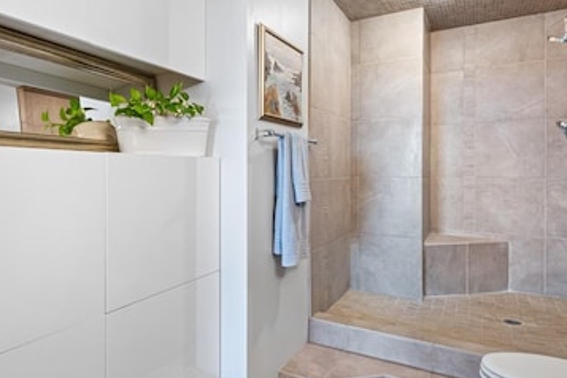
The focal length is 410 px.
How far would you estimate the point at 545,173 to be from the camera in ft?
11.3

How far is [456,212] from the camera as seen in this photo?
3687 mm

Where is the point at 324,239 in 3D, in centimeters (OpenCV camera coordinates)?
(24, 32, 276)

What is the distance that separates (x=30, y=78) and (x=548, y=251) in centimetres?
361

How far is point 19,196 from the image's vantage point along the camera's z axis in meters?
0.98

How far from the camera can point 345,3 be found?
2.96 metres

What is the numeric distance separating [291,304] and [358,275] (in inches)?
46.9

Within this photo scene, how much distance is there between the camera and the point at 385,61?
10.6ft

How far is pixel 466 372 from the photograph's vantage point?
7.23 ft

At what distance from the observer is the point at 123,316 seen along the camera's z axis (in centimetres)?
132

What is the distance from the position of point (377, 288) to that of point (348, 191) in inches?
29.6

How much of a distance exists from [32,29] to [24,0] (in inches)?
4.3

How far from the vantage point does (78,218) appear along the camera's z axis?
1145 mm

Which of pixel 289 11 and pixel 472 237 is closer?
pixel 289 11

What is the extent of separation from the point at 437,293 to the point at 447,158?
3.65ft

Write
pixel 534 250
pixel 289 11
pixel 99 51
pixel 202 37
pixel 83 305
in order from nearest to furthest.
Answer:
1. pixel 83 305
2. pixel 99 51
3. pixel 202 37
4. pixel 289 11
5. pixel 534 250

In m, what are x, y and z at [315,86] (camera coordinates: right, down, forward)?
(0.17, -0.63, 2.57)

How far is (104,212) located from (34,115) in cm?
44

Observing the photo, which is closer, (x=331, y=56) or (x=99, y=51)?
(x=99, y=51)

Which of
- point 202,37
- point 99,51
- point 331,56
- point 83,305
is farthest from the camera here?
point 331,56

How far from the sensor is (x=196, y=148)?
5.43ft

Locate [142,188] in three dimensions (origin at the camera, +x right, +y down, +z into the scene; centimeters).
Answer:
(-50, 0, 138)

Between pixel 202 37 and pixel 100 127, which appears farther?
pixel 202 37
